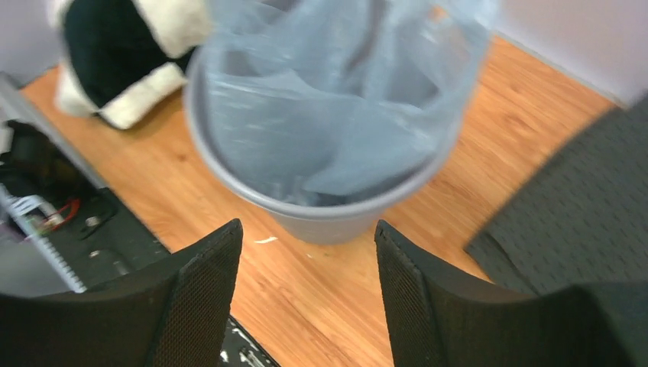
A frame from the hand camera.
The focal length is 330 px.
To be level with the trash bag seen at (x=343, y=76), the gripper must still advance 0.147 m.
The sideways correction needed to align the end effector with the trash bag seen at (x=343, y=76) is 0.023 m to the right.
